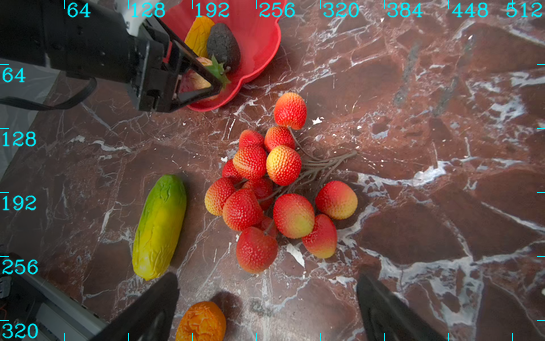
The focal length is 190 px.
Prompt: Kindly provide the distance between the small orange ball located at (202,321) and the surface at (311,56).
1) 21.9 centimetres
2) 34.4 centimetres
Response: 2)

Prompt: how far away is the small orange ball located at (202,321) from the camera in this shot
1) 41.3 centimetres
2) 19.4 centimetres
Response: 2)

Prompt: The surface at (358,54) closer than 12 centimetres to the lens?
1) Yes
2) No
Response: 2)

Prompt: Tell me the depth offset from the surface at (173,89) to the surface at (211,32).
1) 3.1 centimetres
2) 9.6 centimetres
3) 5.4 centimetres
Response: 2)

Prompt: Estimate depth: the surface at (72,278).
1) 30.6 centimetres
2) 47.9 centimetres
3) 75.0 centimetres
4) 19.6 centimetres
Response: 1)

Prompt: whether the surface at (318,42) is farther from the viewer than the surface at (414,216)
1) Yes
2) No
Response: 1)

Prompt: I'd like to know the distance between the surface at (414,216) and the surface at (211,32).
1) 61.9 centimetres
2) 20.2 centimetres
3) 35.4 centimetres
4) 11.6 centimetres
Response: 3)

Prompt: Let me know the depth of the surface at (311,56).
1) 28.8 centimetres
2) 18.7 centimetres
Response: 1)

